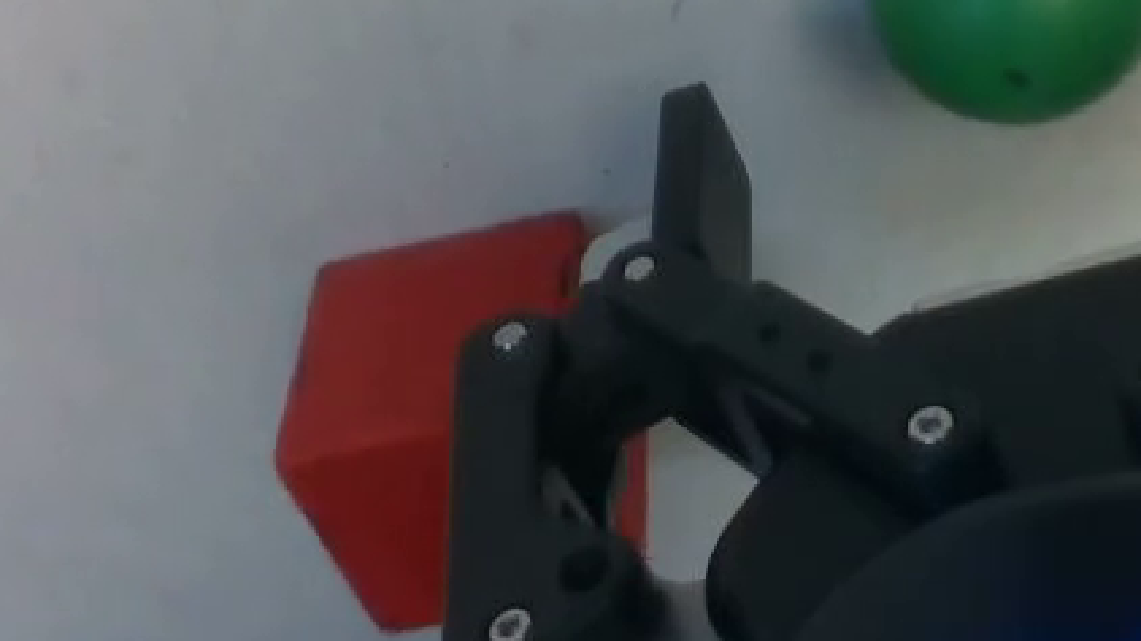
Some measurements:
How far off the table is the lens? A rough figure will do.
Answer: 0.24 m
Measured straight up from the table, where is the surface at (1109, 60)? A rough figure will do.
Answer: 0.04 m
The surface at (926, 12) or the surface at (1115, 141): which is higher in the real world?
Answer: The surface at (926, 12)
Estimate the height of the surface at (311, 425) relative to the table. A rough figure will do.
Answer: 0.04 m
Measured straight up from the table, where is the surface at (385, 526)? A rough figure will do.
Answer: 0.05 m
